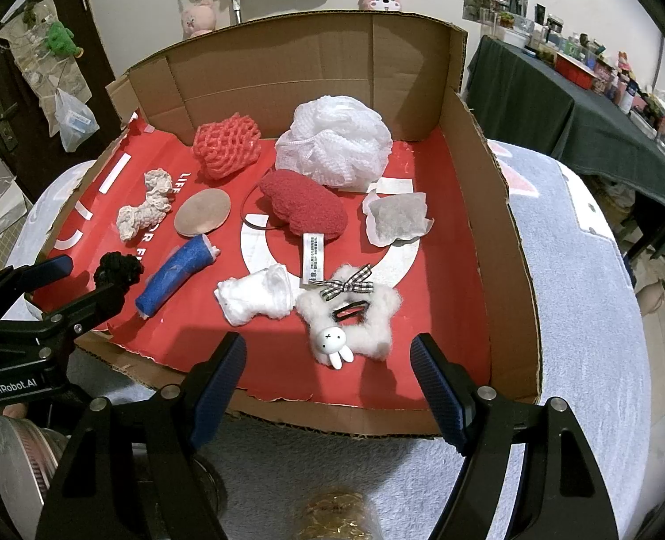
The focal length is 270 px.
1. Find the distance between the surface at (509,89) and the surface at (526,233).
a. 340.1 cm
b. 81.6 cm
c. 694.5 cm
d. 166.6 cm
b.
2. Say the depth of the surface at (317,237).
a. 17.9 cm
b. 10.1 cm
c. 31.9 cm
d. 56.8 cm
a.
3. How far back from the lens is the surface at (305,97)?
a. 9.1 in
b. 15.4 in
a.
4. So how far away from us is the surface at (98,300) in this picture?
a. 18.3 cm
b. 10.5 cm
b.
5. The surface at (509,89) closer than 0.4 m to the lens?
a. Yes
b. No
b.
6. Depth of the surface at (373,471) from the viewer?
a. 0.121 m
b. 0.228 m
a.
